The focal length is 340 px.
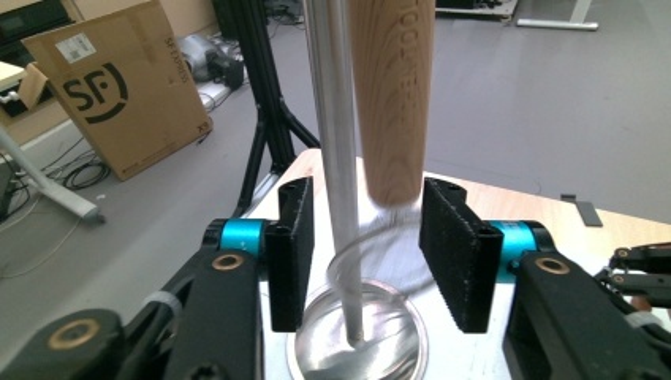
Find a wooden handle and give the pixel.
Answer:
(391, 95)

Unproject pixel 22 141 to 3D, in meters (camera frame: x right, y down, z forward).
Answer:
(-1.738, -0.270, 1.893)

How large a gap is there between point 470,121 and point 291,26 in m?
1.928

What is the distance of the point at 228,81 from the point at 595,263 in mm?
2097

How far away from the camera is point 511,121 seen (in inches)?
65.38

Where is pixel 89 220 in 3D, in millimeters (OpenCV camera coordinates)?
(-1024, 127, 1416)

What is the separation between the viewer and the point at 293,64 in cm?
236.1

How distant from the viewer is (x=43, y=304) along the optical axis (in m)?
1.143

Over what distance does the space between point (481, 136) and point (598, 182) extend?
1.605 ft

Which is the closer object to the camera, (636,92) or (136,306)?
(136,306)

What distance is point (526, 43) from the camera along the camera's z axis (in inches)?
89.39

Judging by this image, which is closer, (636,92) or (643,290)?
(643,290)

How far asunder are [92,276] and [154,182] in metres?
0.493

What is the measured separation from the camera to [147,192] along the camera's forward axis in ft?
4.982

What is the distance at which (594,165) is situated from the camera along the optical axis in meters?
1.397

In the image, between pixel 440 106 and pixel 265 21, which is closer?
pixel 265 21

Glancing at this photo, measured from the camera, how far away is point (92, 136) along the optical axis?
1.421 m

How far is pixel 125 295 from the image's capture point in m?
1.139
